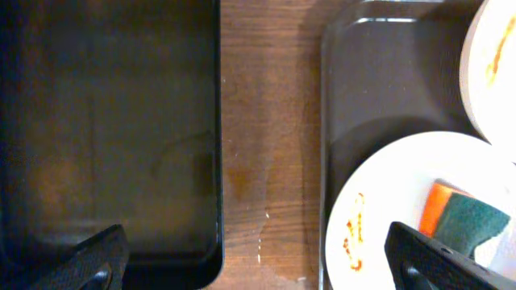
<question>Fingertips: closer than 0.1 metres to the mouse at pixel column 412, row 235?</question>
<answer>I don't see any mouse in this image.</answer>
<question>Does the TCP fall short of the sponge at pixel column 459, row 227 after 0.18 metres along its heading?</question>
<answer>no</answer>
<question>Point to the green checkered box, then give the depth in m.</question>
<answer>I can't tell, because I don't see any green checkered box.</answer>
